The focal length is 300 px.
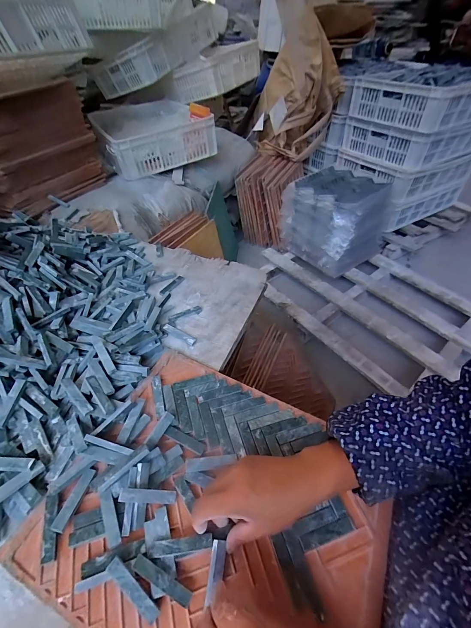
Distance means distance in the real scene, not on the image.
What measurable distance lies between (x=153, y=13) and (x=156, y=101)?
290 millimetres

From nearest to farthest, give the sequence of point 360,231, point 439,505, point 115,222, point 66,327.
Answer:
point 439,505, point 66,327, point 115,222, point 360,231

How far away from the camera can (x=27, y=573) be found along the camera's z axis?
0.29 meters

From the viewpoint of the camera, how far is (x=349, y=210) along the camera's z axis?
3.465 ft

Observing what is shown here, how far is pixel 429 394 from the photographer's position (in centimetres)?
32.4

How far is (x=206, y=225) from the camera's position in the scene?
104.3cm

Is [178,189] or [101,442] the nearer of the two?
[101,442]

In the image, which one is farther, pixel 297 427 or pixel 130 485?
pixel 297 427

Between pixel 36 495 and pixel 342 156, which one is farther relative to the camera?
pixel 342 156

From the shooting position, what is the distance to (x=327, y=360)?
0.93 metres

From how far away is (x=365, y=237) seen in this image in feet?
3.82

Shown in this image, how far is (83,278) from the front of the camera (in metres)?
0.58

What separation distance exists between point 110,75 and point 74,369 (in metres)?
1.40

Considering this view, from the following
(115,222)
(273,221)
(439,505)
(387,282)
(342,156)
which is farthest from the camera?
(342,156)

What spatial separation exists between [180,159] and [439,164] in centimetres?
111.2

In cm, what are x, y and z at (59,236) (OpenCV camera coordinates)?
(-36.9, -16.3, 63.0)

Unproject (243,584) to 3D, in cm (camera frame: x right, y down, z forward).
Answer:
(0.8, 27.2, 30.0)

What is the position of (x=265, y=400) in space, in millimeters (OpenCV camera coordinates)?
(43, 123, 430)

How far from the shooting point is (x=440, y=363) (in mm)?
921

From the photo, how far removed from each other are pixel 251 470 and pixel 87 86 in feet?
5.56

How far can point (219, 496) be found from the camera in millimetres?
291

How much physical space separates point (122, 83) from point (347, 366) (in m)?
1.48

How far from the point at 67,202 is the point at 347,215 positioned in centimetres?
93.1
